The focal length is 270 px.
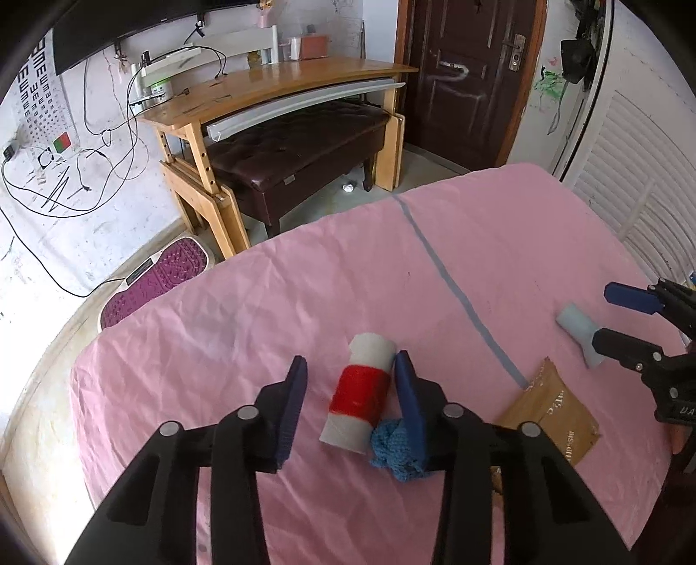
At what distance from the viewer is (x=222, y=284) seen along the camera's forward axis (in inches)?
6.03

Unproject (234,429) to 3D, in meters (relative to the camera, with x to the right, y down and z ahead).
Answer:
(-0.034, 0.040, 0.067)

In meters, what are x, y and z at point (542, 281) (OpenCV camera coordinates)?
(0.151, -0.011, 0.169)

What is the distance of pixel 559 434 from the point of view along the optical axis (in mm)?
91

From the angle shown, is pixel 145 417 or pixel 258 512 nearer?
pixel 258 512

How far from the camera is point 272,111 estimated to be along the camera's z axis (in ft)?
2.083

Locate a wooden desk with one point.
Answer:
(278,93)

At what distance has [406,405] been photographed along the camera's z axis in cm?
9.2

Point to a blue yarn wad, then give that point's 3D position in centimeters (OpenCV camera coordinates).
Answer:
(394, 452), at (1.8, 6.4, 9.5)

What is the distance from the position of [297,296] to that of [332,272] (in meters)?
0.027

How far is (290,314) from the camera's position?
0.147m

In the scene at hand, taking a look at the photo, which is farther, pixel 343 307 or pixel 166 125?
pixel 166 125

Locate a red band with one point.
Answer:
(363, 393)

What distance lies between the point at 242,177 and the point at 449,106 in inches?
58.73

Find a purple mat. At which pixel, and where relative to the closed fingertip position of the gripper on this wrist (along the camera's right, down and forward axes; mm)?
[152, 282], offset (-865, -94, 804)

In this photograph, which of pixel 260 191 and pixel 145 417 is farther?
pixel 260 191

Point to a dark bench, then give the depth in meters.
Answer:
(304, 143), 0.851 meters

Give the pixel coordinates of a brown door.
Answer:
[470, 73]

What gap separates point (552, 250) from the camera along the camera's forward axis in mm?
189

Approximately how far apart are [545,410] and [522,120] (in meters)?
1.729

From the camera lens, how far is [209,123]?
565 mm

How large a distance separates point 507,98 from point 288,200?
1.466 m

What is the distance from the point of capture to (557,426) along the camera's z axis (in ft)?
0.312
